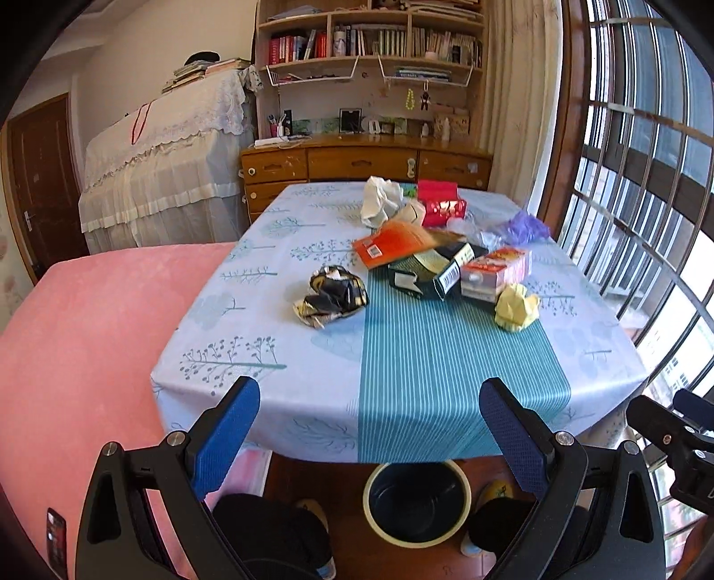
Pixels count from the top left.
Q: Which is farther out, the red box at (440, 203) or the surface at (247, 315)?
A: red box at (440, 203)
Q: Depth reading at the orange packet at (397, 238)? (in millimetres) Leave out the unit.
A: 381
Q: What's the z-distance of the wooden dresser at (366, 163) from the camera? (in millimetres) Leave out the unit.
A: 1096
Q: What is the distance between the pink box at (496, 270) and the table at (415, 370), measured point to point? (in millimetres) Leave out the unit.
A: 144
